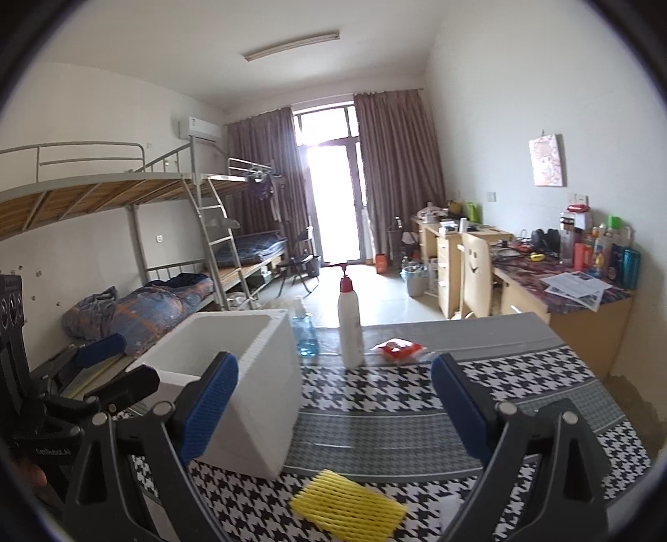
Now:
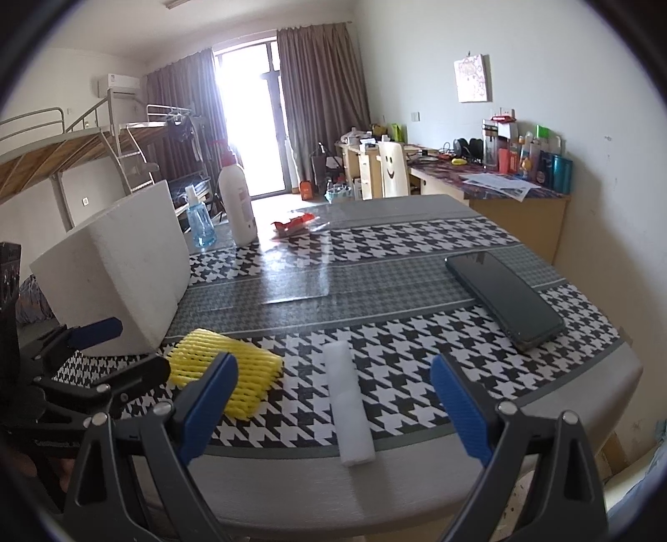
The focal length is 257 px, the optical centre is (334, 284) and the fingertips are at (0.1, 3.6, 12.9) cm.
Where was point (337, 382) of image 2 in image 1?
[449, 527]
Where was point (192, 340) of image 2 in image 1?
[322, 483]
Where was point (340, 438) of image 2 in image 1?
out of view
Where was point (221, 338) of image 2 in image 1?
[350, 484]
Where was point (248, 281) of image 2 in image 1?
[364, 418]
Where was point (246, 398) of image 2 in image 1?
[378, 539]
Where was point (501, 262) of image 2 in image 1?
[577, 406]
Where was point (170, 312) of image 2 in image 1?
[287, 439]
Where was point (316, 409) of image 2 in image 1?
out of view
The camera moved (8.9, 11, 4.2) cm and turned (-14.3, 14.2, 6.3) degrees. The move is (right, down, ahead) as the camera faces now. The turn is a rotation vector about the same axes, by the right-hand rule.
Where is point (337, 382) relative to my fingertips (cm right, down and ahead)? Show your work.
In image 1: (449, 527)
Lens distortion: too large to triangulate
Depth ~ 18.2 cm
Right of the camera ~ 0.3 cm
Down from the camera ~ 7.3 cm
From the fingertips = (right, down, depth) - fingertips = (0.3, 7.3, 18.2) - (0.1, 3.6, 12.9) = (0.2, 3.7, 5.3) cm
Would the fingertips close on that exact spot? no
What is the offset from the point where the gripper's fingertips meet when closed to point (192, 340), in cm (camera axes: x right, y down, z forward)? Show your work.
In image 1: (322, 483)
Lens distortion: too large to triangulate
Depth ~ 22.5 cm
Right of the camera ~ -14.3 cm
Down from the camera ~ 5.6 cm
From the fingertips = (right, down, depth) - fingertips = (-14.3, 5.6, 22.5) - (0.1, 3.6, 12.9) = (-14.4, 2.0, 9.6) cm
Would the fingertips close on that exact spot? no
